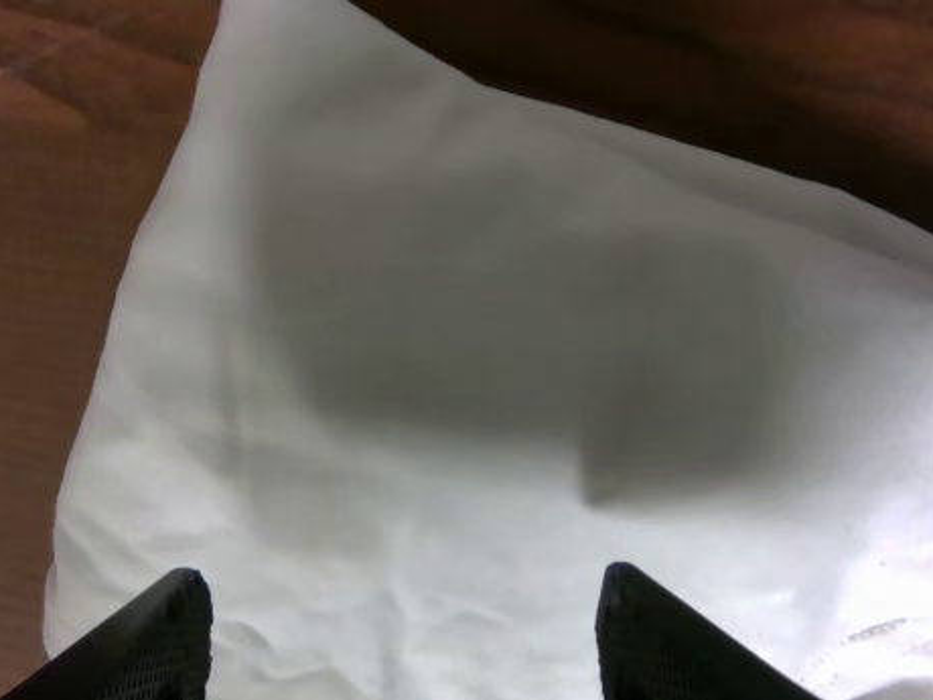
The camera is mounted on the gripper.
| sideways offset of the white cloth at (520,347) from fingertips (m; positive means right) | 0.028 |
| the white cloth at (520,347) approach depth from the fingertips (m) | 0.055 |
